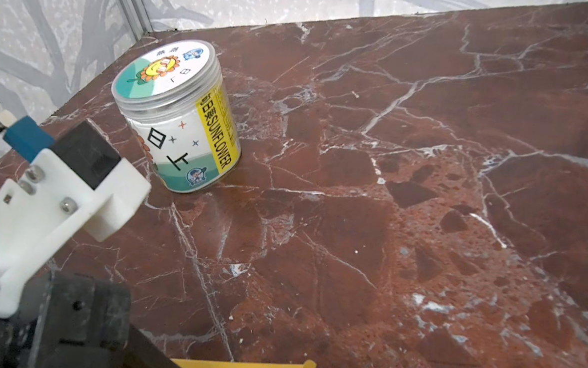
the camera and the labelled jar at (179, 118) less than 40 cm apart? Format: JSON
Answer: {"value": true}
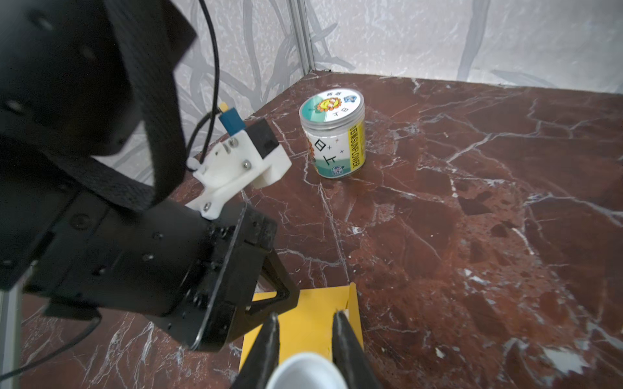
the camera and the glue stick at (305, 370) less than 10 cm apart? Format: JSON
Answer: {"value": true}
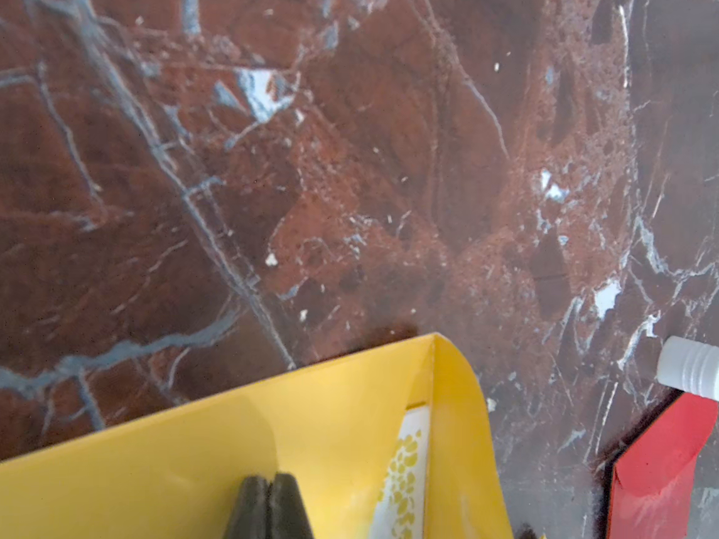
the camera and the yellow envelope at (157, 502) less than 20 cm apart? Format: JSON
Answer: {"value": true}
